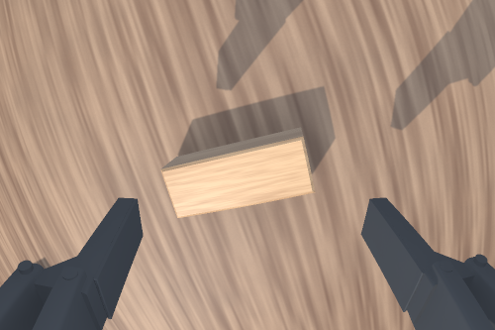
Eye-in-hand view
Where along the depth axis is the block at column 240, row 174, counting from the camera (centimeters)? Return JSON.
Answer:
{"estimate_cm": 14.1}
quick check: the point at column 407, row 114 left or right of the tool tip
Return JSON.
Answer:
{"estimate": "right"}
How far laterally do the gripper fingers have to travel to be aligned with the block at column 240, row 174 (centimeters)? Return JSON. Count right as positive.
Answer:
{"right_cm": -0.5}
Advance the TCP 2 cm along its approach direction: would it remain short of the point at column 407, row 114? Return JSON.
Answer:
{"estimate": true}
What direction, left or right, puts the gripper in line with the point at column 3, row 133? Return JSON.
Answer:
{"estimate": "left"}
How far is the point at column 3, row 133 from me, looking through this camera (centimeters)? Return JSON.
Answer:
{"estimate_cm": 19.6}
